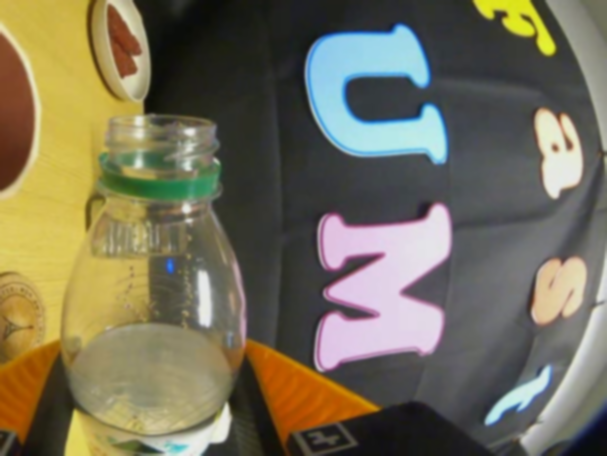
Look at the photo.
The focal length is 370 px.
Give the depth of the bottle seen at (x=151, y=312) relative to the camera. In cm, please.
9.1

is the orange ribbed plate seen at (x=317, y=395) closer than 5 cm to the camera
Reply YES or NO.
NO.

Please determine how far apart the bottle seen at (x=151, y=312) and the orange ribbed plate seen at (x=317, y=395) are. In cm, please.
6.0

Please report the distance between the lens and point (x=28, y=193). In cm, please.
25.2

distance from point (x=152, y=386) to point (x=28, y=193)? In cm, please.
26.3

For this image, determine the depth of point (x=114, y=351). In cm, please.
9.0

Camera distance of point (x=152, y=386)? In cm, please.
9.4

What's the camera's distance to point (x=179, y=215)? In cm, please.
9.2

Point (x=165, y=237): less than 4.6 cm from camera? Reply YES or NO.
NO.

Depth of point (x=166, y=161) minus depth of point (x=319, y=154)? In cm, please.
-61.1

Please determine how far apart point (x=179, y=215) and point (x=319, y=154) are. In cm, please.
62.5

